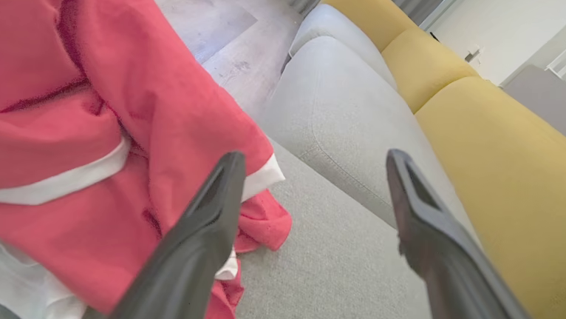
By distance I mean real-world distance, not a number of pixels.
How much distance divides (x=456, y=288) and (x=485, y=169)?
1155 mm

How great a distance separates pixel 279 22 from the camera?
101.94 inches

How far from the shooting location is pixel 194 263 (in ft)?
0.23

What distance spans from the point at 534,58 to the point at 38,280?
6.968 feet

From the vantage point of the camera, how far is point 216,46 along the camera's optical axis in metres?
1.52

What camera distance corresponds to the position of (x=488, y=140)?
112.7cm

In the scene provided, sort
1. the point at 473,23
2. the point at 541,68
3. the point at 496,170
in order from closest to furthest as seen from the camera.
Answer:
the point at 496,170
the point at 541,68
the point at 473,23

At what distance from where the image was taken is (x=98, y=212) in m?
0.18

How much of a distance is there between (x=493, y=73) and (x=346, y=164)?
1672 millimetres

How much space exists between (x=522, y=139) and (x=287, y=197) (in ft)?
3.20

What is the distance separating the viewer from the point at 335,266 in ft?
1.07

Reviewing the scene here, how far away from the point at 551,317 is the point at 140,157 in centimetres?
87.6

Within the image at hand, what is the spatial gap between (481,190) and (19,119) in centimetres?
110.4

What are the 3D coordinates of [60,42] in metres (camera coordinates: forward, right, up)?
(0.154, -0.093, 0.049)

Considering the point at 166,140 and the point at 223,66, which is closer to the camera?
the point at 166,140

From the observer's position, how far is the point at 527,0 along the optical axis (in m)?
2.01

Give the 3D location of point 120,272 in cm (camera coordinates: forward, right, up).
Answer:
(18.2, -7.7, -5.4)

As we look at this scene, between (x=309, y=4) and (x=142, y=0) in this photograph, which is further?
(x=309, y=4)

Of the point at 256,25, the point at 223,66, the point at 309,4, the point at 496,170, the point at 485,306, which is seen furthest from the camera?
the point at 309,4

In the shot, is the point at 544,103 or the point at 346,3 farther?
the point at 346,3

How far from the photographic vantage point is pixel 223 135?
0.21 meters

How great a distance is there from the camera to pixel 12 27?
0.14 meters

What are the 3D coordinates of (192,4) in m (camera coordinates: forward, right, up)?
(1.684, -0.423, 0.726)
